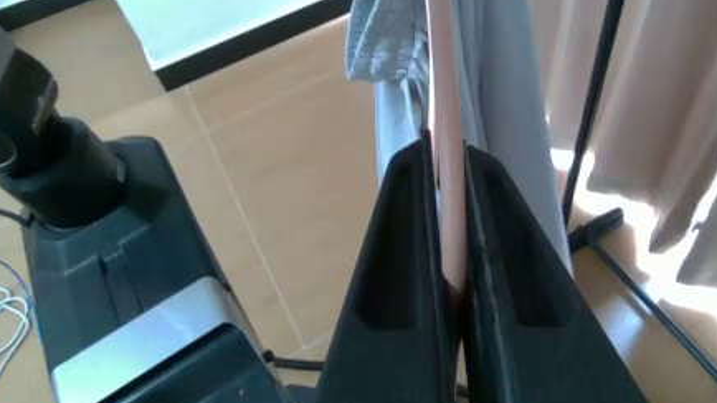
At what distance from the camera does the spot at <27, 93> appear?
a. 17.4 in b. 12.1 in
a. 17.4 in
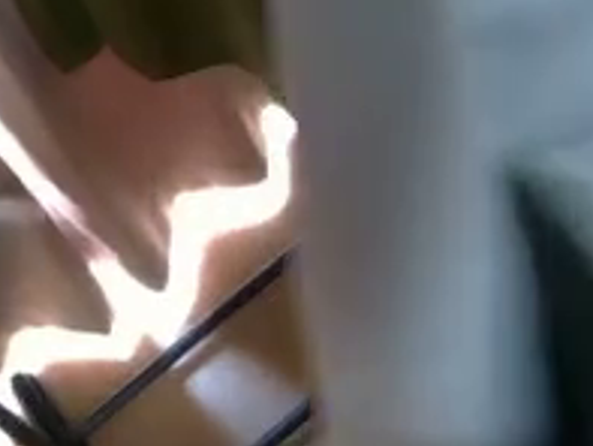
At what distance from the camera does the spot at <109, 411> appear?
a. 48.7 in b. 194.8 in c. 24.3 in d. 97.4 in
a. 48.7 in
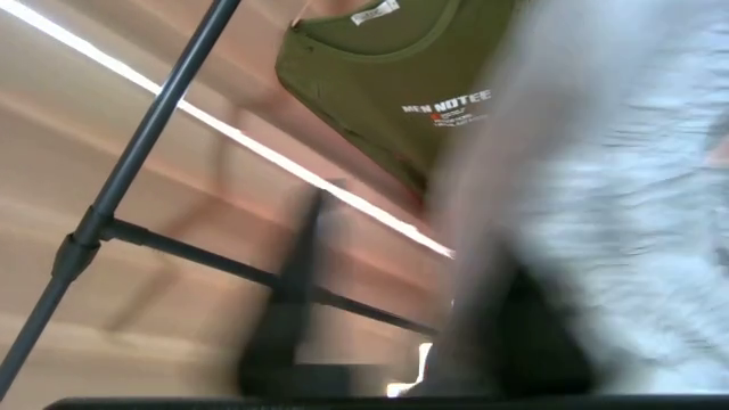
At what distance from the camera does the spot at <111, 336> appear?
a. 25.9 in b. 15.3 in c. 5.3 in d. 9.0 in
a. 25.9 in
